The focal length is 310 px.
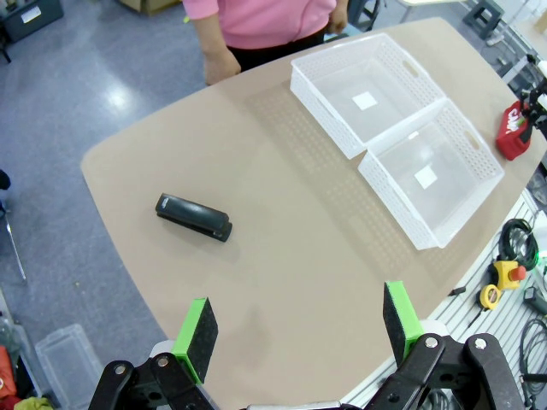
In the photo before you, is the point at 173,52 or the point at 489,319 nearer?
the point at 489,319

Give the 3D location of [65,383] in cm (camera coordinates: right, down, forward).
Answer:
(-96.4, 79.6, 103.1)

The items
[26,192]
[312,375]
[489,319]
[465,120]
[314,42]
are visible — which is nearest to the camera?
[312,375]

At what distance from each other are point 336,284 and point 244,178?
0.766 ft

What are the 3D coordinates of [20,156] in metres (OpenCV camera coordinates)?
(-1.485, -0.311, 1.351)

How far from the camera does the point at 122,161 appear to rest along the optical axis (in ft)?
1.630

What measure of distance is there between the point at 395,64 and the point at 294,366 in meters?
0.672

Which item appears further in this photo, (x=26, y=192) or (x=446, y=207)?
(x=26, y=192)

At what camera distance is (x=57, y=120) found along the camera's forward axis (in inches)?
57.44

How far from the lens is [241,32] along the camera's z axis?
0.677 m

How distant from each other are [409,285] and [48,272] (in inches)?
59.74

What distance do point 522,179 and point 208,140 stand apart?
0.809 m

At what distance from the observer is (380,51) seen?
656 millimetres

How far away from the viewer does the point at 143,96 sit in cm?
158.1

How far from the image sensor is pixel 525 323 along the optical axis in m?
0.668

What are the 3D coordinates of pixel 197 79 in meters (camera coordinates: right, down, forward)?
(-0.453, -0.771, 1.677)

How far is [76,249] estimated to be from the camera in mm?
1262

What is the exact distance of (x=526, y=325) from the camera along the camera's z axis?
2.181ft

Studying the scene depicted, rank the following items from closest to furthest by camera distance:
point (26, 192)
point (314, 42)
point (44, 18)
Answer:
point (314, 42), point (26, 192), point (44, 18)

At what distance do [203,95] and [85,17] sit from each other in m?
2.213

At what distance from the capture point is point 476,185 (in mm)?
608

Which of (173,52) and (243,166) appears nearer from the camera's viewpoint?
(243,166)

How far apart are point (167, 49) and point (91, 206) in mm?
1103
